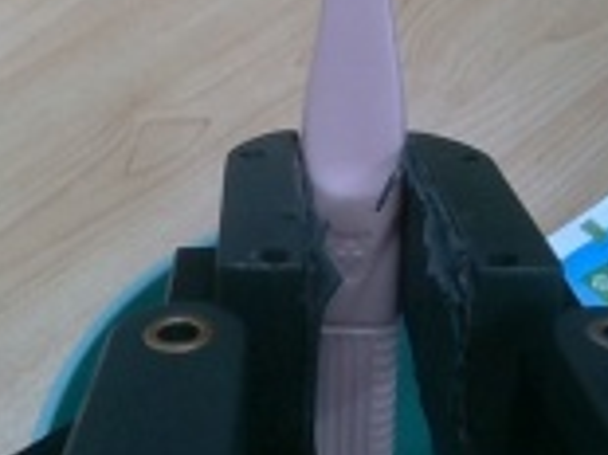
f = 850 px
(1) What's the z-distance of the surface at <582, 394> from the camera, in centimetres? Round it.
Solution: Looks like 7 cm.
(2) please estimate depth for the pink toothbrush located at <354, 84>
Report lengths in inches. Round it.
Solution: It's about 4 in away.
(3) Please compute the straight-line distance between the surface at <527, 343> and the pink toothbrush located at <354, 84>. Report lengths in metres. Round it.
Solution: That's roughly 0.04 m.
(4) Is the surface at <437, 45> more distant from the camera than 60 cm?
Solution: no
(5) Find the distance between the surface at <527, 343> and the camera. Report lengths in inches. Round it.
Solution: The depth is 3 in.
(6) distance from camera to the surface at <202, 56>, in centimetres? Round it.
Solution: About 27 cm.
